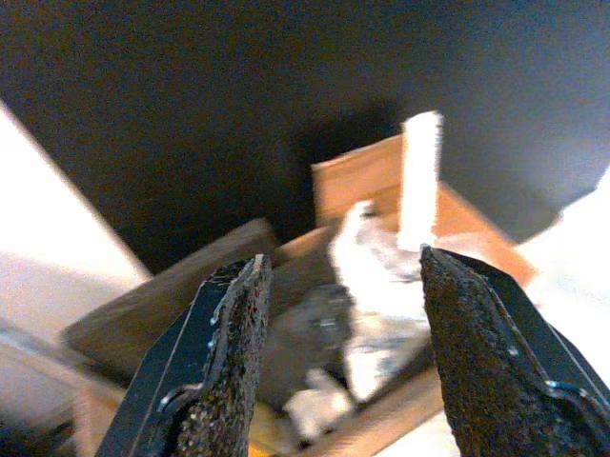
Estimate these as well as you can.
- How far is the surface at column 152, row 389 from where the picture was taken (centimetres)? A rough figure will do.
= 6
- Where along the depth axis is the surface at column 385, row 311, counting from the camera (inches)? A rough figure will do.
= 15
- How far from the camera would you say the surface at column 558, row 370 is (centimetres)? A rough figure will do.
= 6
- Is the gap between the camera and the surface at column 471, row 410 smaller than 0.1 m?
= yes
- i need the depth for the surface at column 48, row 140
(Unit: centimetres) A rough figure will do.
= 31
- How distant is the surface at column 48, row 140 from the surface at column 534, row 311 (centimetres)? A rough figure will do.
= 35
